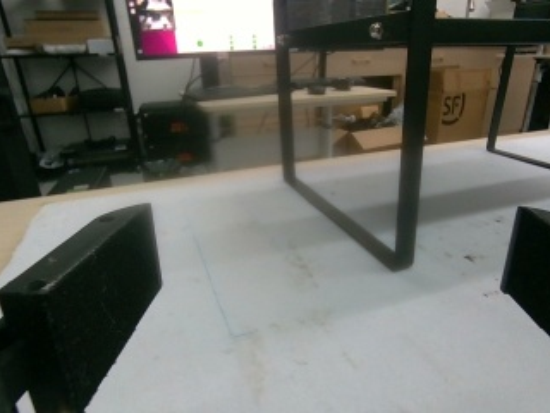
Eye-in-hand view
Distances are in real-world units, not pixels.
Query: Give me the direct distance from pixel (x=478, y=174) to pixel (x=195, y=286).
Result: around 0.340m
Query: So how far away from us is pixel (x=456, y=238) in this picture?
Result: around 0.276m
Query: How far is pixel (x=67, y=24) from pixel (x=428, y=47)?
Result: around 2.935m
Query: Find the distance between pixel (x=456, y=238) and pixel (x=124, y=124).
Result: around 3.056m
